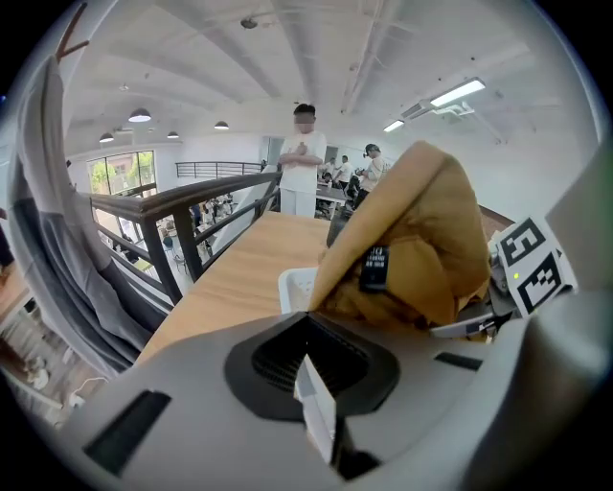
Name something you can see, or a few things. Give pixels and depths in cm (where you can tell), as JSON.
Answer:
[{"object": "black label", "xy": [374, 268]}, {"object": "mustard-yellow cloth garment", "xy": [427, 239]}, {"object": "white plastic basket", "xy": [296, 286], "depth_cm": 24.2}, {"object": "light wooden counter", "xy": [240, 288], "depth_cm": 43.4}]

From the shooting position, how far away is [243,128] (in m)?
4.675

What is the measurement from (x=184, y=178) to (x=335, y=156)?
23.969 ft

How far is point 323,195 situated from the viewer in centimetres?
218.7

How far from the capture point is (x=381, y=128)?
13.830 feet

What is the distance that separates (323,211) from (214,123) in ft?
19.937

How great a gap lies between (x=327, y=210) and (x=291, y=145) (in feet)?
8.713

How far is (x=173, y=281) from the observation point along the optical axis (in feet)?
1.487

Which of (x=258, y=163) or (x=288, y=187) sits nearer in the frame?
(x=288, y=187)

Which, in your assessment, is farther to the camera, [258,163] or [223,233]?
[258,163]

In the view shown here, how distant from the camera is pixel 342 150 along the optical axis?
4.987 m

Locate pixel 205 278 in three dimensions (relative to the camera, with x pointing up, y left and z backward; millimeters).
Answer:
(-123, 346, -431)

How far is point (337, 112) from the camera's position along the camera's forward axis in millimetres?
4181

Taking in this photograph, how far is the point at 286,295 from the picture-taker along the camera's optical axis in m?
0.183

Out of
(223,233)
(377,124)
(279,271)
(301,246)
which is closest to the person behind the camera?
(279,271)

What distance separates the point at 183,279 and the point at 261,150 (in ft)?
17.819

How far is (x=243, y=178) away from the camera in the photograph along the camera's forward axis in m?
0.842

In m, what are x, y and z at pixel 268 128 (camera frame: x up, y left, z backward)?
(4.549, 1.481, -4.730)
